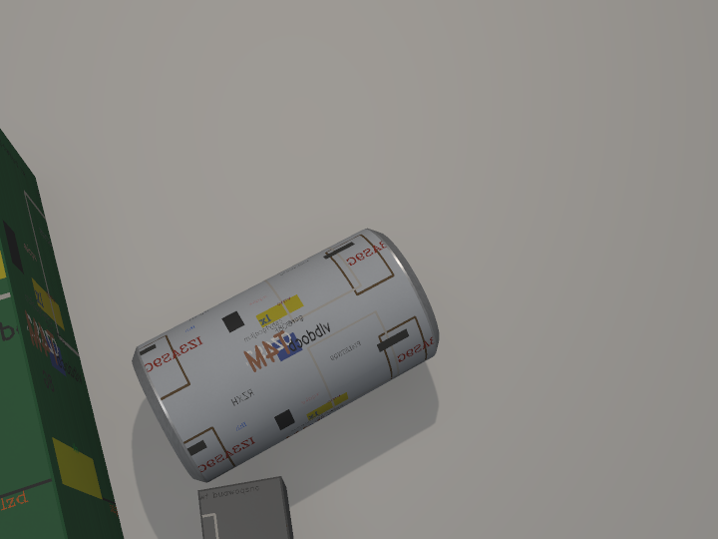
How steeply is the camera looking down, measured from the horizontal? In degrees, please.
~70 degrees
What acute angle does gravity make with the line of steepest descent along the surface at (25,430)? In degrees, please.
~90 degrees
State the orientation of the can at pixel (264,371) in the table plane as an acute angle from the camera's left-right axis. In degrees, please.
~30 degrees
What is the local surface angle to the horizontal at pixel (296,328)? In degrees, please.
~3 degrees
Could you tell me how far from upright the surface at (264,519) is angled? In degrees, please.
~90 degrees
